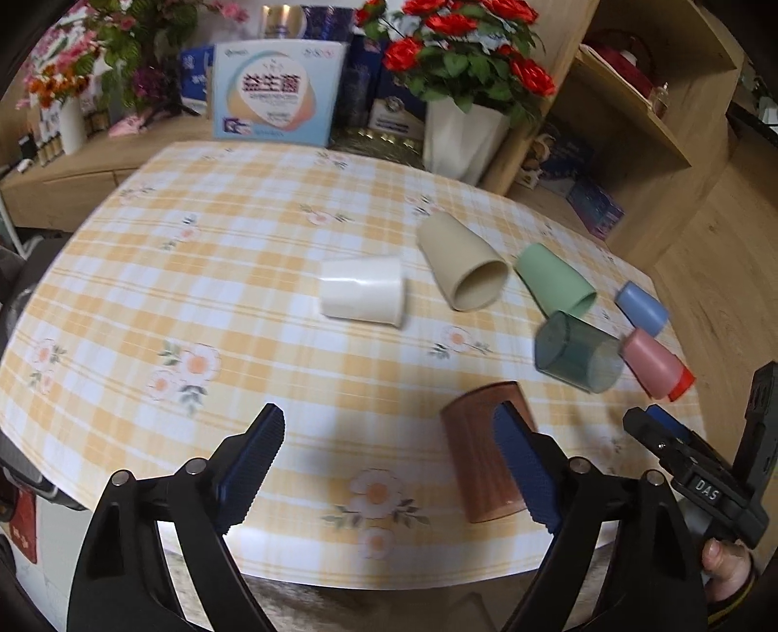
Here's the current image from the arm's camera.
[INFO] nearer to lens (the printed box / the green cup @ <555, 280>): The green cup.
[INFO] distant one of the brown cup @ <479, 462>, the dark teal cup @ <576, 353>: The dark teal cup.
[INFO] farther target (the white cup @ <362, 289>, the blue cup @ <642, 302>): The blue cup.
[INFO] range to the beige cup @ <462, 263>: 272 mm.
